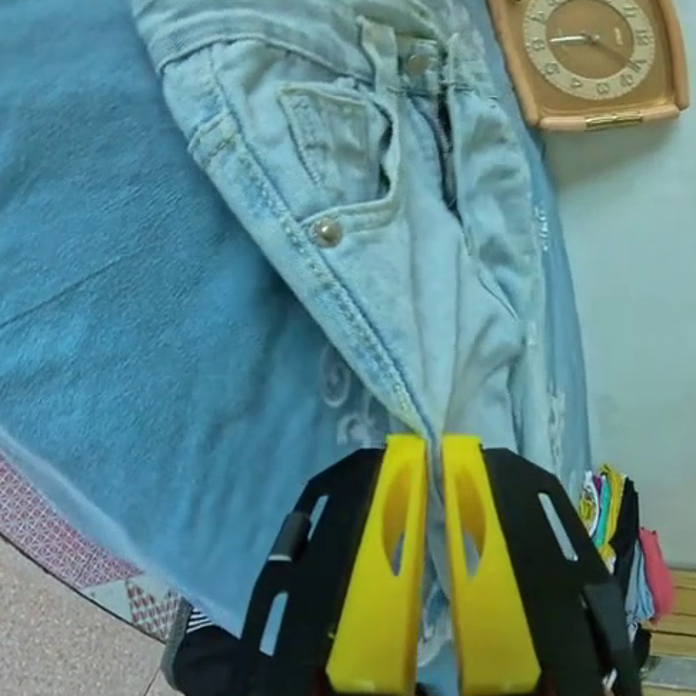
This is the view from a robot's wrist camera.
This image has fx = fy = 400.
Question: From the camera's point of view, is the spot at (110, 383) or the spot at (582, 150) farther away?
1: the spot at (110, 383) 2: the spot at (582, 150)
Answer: 2

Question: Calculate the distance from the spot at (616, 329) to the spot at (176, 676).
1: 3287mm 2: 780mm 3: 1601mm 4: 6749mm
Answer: 3

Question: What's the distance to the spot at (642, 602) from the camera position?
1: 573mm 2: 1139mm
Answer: 2

